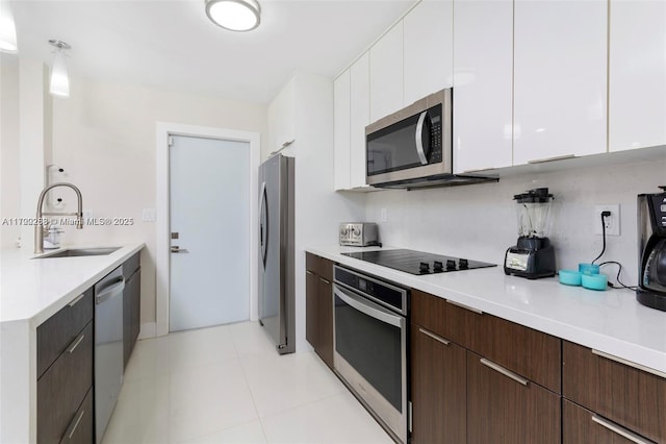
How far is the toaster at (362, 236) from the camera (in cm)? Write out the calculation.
Edges: (339, 234), (379, 234)
Physical span ≈ 33.8 cm
Span in pixels = 379 - 339 = 40 px
Focal length ≈ 300 px
Depth = focal length · physical span / span in pixels = 300 · 33.8 / 40 = 253.5 cm
